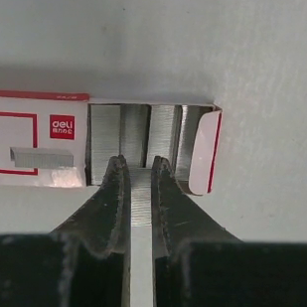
What is the distance between the camera and the pink-and-white box located at (3, 138), in centimetres? -> 15.0 centimetres
So how far is the surface at (253, 238) from the pink-and-white box located at (3, 138), in centimetres? -> 12.1 centimetres
10 centimetres — is the surface at (203, 127) closer than that to the camera? -> no
From the camera, how far is the surface at (23, 153), in centimetres? -> 15.3 centimetres
What depth would a depth sensor at the camera report for the surface at (97, 200), in centimetres? -> 10.2 centimetres
Between the surface at (32, 145) and the surface at (253, 238), which is at greater depth? -> the surface at (253, 238)
